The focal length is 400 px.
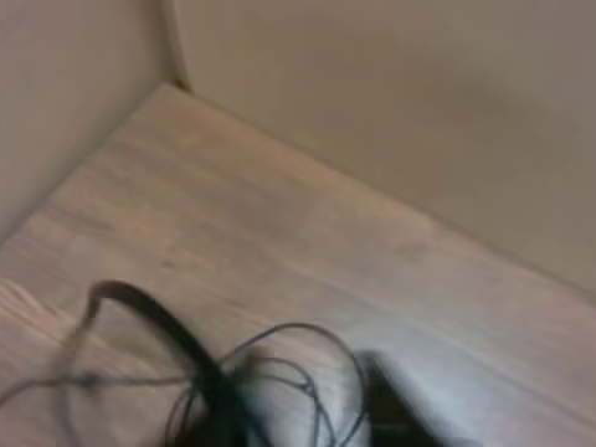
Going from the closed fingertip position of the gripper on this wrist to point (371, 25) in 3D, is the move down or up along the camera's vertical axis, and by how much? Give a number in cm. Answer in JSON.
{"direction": "up", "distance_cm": 23.7}

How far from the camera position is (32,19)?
0.453 meters

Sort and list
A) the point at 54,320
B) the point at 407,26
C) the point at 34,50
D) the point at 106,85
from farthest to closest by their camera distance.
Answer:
the point at 106,85 > the point at 54,320 > the point at 34,50 > the point at 407,26

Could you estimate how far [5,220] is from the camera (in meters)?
0.551

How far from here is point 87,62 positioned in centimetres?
54.4

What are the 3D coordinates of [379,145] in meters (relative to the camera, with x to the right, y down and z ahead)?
(0.111, -0.106, 0.545)

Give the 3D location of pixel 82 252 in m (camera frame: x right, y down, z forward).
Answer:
(-0.289, 0.039, 0.553)

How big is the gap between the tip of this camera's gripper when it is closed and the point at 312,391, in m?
0.431

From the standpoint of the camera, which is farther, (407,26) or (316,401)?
(316,401)

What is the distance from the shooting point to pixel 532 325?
538 mm

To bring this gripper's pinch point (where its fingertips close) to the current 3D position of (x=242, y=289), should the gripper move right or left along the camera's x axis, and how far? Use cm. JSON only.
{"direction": "left", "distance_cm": 7.6}

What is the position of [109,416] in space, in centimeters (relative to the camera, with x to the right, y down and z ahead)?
(-21.6, 22.2, 46.9)

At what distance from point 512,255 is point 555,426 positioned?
227mm

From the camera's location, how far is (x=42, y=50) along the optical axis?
480 millimetres

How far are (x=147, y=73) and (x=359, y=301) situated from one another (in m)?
0.489

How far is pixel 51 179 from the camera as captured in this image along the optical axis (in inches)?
23.19

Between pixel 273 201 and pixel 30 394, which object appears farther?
pixel 273 201

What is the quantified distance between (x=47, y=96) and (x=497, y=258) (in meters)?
0.647

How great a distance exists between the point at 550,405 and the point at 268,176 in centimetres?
49.1

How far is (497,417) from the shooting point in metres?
0.486

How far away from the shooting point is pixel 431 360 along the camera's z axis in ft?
1.680

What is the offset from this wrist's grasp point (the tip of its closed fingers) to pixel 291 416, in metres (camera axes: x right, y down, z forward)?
(-0.011, 0.195, 0.382)

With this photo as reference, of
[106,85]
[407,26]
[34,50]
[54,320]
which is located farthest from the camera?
[106,85]

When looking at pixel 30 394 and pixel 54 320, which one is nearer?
pixel 30 394

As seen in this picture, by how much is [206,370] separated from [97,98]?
1.353 ft

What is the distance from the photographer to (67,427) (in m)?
0.463

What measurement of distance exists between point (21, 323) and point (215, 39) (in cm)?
44.0
